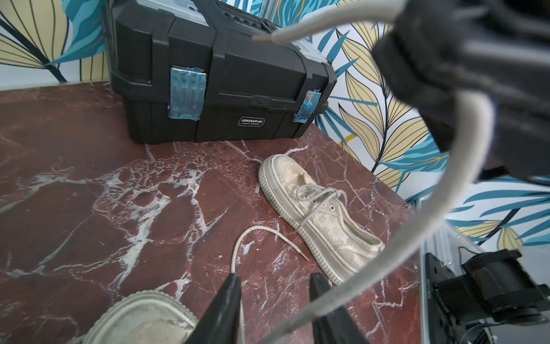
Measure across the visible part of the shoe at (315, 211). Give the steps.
True size ≈ 10.3 cm
Endpoints: (294, 228), (343, 191)
Size in pixels = √((343 - 294)² + (228 - 191)²) = 61 px
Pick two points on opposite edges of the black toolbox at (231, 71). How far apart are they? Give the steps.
True size ≈ 38.7 cm
Endpoints: (110, 71), (334, 71)
Size in pixels = 334 - 110 = 224 px
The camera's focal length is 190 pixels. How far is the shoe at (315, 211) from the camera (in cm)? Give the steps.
Depth = focal length × true size / size in pixels = 190 × 10.3 / 61 = 32.1 cm
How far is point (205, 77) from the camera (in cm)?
27.2
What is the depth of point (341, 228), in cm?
30.8
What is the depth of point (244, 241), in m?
0.29
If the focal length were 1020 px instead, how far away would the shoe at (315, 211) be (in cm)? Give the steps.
Depth = focal length × true size / size in pixels = 1020 × 10.3 / 61 = 172.2 cm
